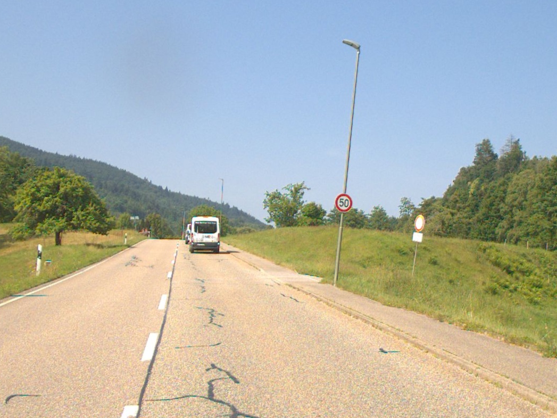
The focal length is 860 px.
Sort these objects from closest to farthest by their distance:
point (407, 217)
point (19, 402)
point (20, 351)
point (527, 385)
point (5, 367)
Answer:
point (19, 402) → point (527, 385) → point (5, 367) → point (20, 351) → point (407, 217)

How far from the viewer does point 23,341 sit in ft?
41.6

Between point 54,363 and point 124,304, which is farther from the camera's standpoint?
point 124,304

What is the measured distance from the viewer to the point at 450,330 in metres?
14.1

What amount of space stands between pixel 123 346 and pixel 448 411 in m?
5.77

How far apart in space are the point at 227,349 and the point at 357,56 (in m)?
18.3

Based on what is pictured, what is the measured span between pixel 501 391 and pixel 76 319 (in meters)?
9.52

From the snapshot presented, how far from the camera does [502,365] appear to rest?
998cm

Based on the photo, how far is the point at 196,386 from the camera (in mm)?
8878

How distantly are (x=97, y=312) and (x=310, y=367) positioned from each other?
8.04 meters

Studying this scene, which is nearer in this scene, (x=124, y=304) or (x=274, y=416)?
(x=274, y=416)

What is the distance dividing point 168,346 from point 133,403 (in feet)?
13.1

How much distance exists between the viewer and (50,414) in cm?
751

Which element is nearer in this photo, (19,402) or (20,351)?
(19,402)

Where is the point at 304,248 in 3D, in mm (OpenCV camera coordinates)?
(1620, 2390, 54818)

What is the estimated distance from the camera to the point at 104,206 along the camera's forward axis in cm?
6895

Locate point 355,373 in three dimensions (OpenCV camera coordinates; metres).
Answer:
(0.88, 1.79, 9.79)

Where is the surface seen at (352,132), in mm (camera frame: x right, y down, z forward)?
(2448, -2405, 28301)

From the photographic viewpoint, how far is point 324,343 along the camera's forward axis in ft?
40.9

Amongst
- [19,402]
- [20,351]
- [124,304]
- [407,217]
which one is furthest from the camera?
[407,217]

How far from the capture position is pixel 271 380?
9.13m

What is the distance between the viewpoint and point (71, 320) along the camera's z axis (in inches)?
614

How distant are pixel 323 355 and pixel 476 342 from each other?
2544 mm
